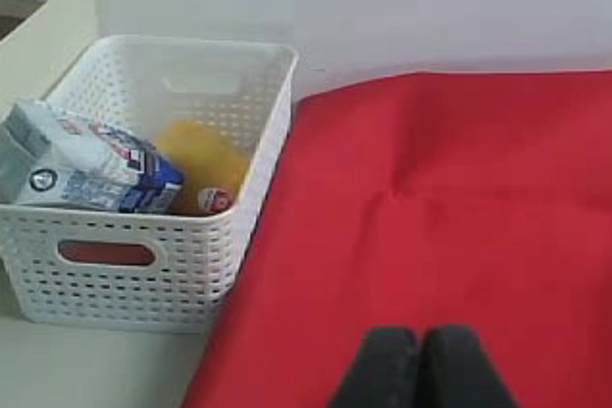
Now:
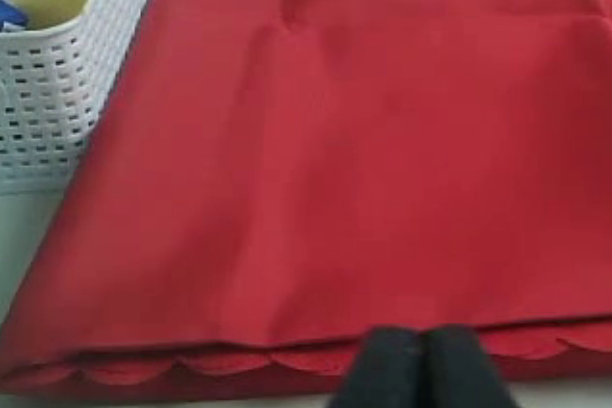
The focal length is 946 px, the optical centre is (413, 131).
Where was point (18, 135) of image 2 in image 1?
[168, 289]
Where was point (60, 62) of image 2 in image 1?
[214, 240]
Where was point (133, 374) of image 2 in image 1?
out of view
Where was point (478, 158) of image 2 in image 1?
[550, 362]
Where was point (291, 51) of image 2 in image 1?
[397, 221]
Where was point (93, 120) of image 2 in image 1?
[230, 282]
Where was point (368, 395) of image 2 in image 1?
on the gripper
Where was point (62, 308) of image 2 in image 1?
out of view
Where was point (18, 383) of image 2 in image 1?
out of view
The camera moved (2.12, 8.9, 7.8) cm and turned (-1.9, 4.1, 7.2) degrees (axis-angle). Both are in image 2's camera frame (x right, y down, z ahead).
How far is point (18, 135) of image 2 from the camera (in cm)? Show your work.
In image 1: (168, 289)
Lens distortion: small
Without the rotation = (168, 289) rotated by (1.9, -4.1, -7.2) degrees = (116, 294)
Disparity in y = 294 - 135 = 159 px
Pixels from centre = 294 - 131 = 163 px
Depth = (focal length × move down - pixels from centre × move ahead) / disparity = (946 × 8.9 - 163 × 7.8) / 159 = (8419.4 - 1271.4) / 159 = 7148 / 159 = 45.0 cm
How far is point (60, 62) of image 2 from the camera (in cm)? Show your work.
In image 1: (214, 240)
Lens distortion: small
Without the rotation = (214, 240) rotated by (1.9, -4.1, -7.2) degrees = (157, 239)
Disparity in y = 239 - 62 = 177 px
Pixels from centre = 239 - 131 = 108 px
Depth = (focal length × move down - pixels from centre × move ahead) / disparity = (946 × 8.9 - 108 × 7.8) / 177 = (8419.4 - 842.4) / 177 = 7577 / 177 = 42.8 cm
